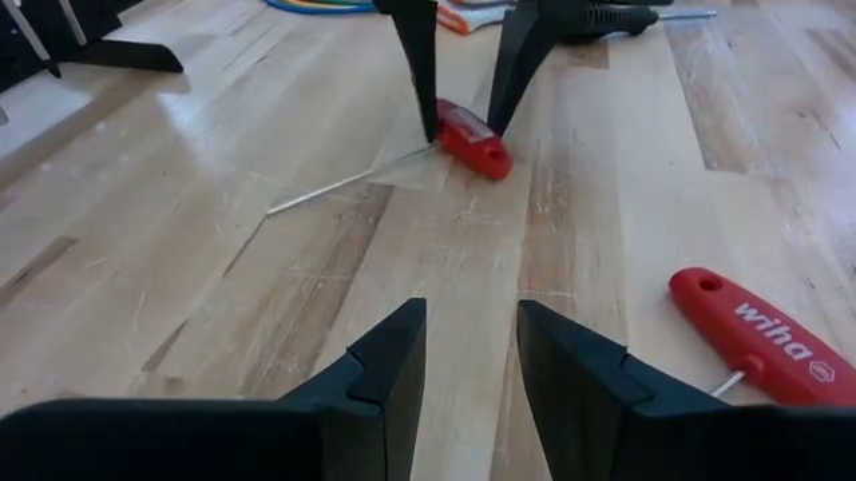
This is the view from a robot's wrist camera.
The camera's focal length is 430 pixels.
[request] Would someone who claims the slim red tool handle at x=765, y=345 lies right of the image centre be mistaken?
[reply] no
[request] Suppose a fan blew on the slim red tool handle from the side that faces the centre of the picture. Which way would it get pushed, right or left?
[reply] right
